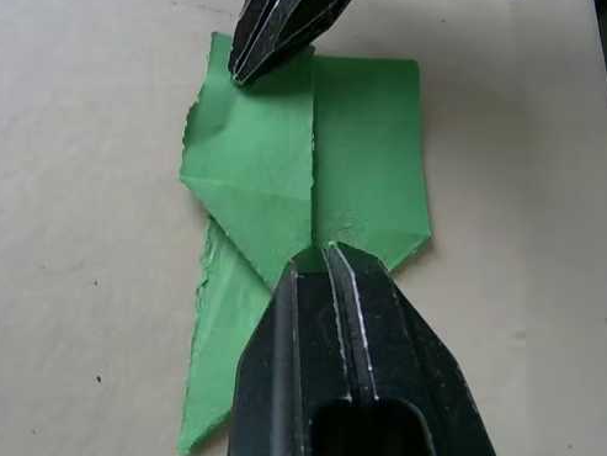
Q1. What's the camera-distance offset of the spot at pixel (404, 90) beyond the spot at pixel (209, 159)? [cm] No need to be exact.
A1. 3 centimeters.

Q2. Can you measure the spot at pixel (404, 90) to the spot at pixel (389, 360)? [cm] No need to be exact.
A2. 15 centimeters.

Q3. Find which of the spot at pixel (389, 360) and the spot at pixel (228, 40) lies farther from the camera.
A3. The spot at pixel (228, 40).

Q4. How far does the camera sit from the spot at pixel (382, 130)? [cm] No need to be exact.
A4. 17 centimeters.

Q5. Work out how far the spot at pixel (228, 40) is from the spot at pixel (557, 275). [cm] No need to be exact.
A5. 15 centimeters.

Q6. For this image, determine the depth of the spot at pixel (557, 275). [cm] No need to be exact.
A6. 16 centimeters.

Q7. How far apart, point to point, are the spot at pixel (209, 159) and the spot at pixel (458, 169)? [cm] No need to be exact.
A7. 9 centimeters.

